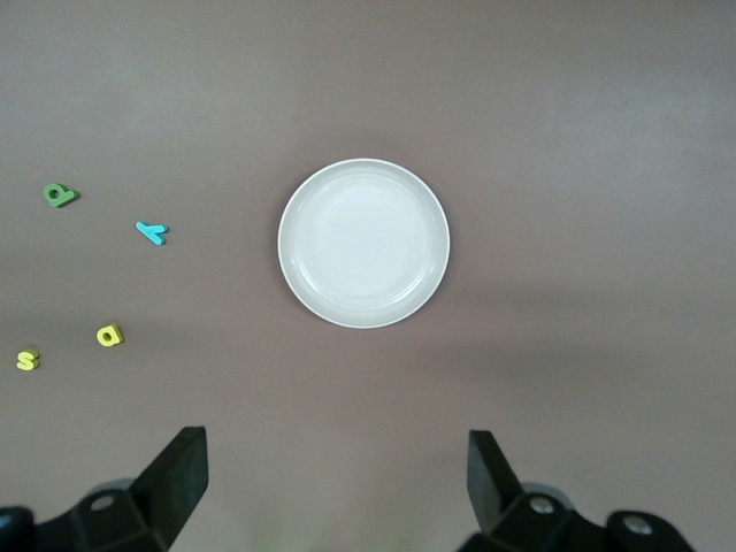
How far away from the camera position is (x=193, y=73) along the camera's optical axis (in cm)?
49.2

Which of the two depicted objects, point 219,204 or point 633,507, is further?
point 633,507

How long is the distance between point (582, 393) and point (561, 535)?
1.833 feet

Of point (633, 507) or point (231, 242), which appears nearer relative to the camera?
point (231, 242)

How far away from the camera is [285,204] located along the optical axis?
0.527 meters

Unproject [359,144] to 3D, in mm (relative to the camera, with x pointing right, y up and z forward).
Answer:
(-13, 154, 514)

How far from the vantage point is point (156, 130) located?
1.655ft

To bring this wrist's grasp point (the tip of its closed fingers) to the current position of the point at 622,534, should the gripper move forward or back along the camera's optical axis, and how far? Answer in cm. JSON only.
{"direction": "back", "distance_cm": 7.1}

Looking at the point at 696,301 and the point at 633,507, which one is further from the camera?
the point at 633,507

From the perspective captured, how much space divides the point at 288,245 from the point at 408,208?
0.486 feet

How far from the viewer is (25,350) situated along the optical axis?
558 millimetres

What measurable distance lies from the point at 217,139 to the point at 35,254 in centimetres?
26.5

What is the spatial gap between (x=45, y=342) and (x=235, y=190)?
31.4cm

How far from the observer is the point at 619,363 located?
0.582 metres

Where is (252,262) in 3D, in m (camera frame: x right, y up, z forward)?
(-0.144, 0.018, 0.542)

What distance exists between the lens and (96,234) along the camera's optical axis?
0.528 meters

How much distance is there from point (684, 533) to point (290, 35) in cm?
84.9

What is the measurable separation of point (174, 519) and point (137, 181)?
48.3cm

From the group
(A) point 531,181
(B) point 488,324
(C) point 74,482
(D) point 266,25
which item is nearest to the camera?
(D) point 266,25

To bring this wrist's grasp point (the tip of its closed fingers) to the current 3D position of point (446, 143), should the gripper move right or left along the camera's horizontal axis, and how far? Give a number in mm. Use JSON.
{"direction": "right", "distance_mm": 99}

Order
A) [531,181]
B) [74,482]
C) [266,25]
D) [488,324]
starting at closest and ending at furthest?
[266,25] < [531,181] < [488,324] < [74,482]

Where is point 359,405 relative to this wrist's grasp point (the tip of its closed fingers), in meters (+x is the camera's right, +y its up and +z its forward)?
(-0.004, -0.108, 0.422)

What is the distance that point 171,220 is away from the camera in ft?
1.730

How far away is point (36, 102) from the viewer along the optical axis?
49.5cm

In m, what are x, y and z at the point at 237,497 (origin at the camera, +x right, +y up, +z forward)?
(-0.185, -0.305, 0.614)

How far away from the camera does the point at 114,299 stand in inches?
21.54

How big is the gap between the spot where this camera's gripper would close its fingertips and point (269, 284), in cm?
40.4
